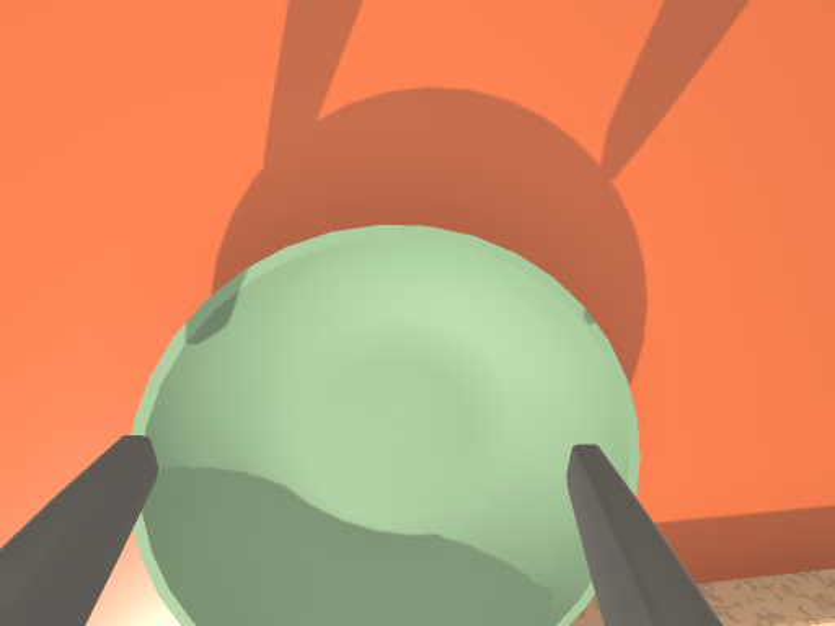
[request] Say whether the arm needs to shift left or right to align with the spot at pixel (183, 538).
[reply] Left
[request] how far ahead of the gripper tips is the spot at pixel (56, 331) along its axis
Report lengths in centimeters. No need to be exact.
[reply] 5 cm
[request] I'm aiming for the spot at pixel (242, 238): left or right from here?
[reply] Left
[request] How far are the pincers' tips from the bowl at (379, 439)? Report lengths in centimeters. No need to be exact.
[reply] 5 cm
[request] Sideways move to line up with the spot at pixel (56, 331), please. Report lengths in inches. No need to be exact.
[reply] 4 in left
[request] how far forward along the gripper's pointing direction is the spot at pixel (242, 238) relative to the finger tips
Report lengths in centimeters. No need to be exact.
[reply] 6 cm
